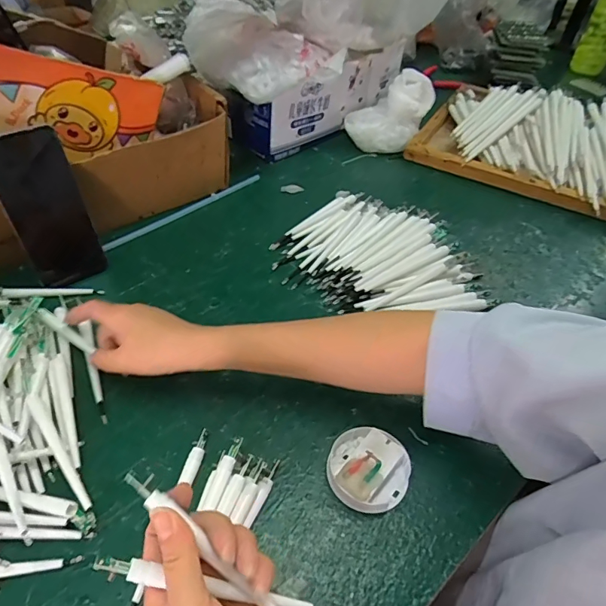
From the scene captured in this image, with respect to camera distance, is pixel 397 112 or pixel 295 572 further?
pixel 397 112

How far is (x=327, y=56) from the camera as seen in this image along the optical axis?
639 millimetres

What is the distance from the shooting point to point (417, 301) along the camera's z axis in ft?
1.649

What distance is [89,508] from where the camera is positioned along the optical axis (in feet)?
1.044

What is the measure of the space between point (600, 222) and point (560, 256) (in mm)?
99

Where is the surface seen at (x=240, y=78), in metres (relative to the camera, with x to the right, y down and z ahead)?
(-0.082, -0.289, 0.590)

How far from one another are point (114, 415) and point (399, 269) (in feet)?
1.106

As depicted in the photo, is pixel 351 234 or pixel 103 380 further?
pixel 351 234

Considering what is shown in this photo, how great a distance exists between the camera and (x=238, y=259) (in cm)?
55.2

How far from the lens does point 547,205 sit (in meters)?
0.660

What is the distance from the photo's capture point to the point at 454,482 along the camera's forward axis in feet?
1.225

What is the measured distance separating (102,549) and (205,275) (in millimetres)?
301

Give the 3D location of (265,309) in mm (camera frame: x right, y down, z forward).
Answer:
(-43, 8, 503)

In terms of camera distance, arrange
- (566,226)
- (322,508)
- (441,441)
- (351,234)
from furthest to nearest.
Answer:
(566,226) > (351,234) > (441,441) > (322,508)

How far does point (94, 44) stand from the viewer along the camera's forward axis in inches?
23.22

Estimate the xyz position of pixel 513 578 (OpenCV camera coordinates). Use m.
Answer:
(0.133, 0.176, 0.285)

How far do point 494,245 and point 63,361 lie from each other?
20.80 inches

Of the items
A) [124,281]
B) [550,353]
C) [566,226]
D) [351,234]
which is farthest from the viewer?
[566,226]

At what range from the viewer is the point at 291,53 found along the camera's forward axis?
592 mm

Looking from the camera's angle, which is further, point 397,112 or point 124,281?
point 397,112

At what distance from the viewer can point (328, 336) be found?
353mm

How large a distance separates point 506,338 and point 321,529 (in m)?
0.196

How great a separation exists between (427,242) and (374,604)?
1.226 ft
